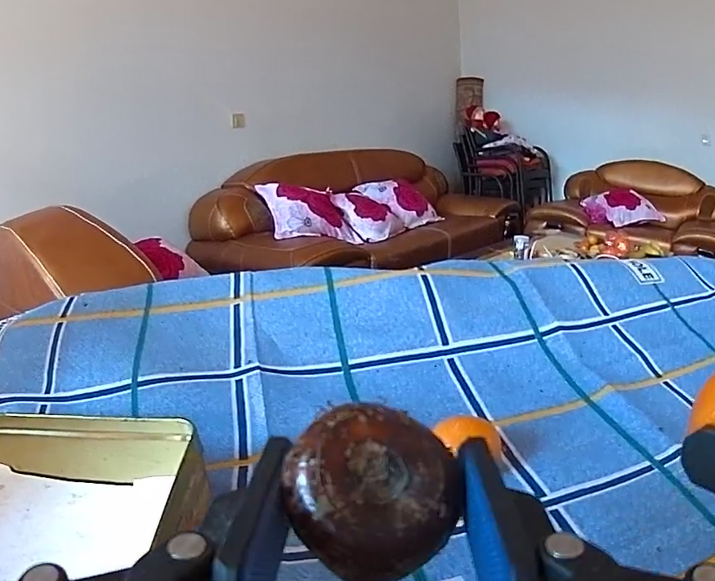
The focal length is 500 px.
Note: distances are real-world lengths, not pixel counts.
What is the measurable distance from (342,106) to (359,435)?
138.90 inches

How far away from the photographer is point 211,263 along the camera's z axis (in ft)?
7.744

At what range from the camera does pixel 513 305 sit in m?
0.397

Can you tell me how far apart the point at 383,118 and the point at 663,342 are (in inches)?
141.25

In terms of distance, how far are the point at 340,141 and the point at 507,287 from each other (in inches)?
125.08

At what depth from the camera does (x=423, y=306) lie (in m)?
0.389

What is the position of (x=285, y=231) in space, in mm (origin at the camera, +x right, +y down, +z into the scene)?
(-345, -284, 2376)

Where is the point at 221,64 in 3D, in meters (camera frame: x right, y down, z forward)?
(-0.794, -1.320, 2.620)

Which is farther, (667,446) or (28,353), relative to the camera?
(28,353)

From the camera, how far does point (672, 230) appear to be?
2861 millimetres

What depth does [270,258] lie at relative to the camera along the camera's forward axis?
2.186 metres

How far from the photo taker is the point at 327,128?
329.3 centimetres

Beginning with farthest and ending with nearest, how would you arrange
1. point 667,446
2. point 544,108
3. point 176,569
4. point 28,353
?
1. point 544,108
2. point 28,353
3. point 667,446
4. point 176,569

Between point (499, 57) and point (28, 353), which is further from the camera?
point (499, 57)

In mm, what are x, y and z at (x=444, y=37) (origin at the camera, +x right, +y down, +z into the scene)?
(765, -2298, 4070)

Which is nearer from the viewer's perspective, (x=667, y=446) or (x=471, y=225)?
(x=667, y=446)

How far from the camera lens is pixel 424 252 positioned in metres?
2.629

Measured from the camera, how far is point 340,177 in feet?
9.977

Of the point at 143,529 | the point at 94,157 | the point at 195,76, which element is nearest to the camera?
the point at 143,529

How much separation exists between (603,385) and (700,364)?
0.345 feet

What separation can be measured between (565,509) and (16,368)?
397 mm

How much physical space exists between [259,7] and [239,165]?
1030 mm

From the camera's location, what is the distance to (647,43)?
323.2cm
